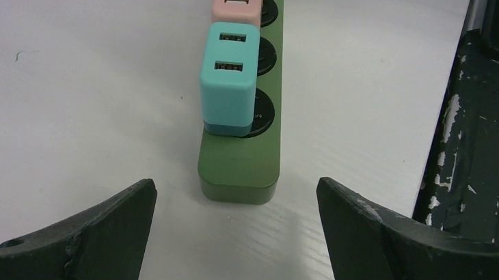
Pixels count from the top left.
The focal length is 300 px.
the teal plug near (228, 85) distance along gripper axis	2.2 cm.
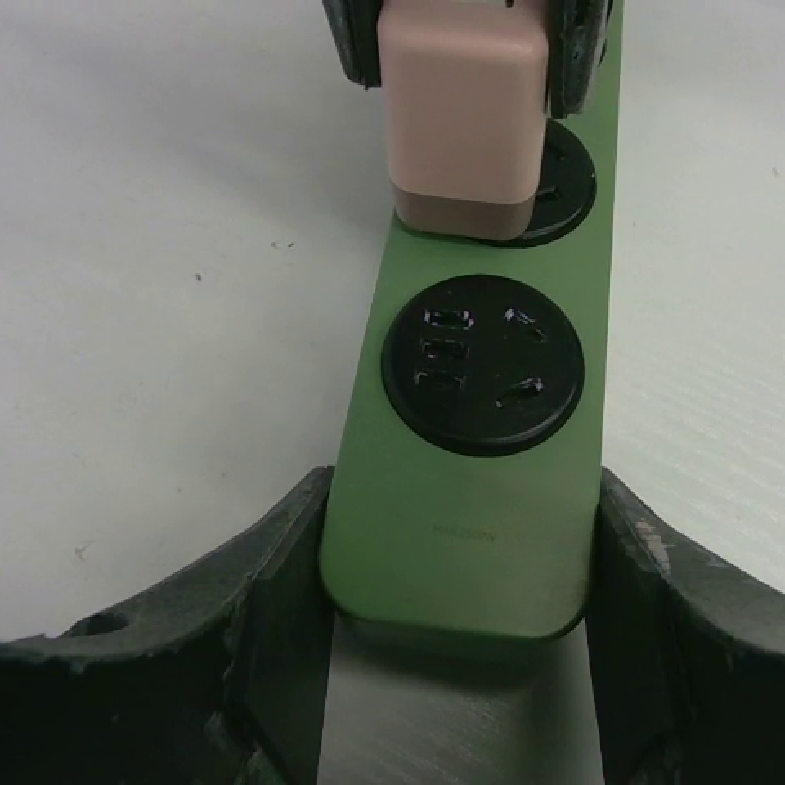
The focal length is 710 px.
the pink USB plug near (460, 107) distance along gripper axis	2.1 cm.
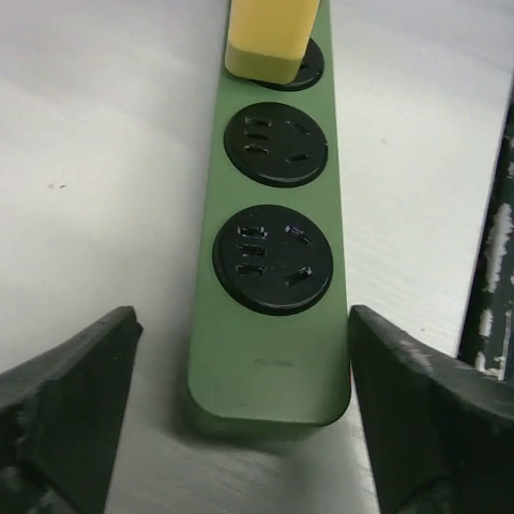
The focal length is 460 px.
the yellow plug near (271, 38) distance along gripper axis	7.4 cm.
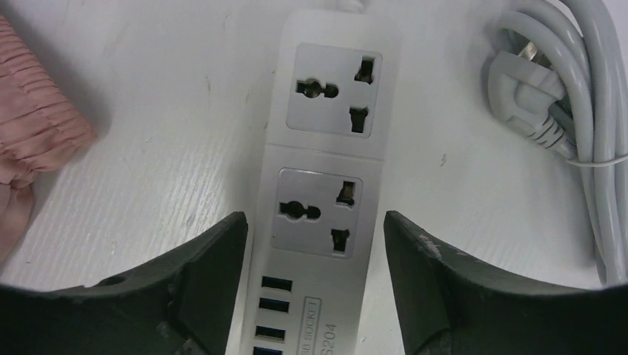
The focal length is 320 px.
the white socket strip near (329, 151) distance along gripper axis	1.1 cm.
